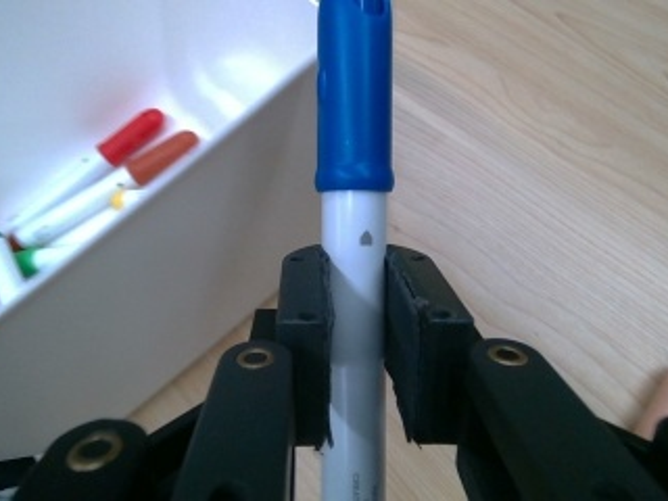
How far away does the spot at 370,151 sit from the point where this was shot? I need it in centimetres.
9.1
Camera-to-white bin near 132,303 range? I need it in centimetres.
15.2
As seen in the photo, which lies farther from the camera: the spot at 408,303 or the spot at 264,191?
spot at 264,191
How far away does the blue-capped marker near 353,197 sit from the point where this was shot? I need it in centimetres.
9.2
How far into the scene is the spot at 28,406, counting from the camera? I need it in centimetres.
15.5
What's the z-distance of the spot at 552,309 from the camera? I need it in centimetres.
23.8
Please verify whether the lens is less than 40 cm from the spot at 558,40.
yep
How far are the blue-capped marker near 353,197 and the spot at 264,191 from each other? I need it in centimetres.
7.3
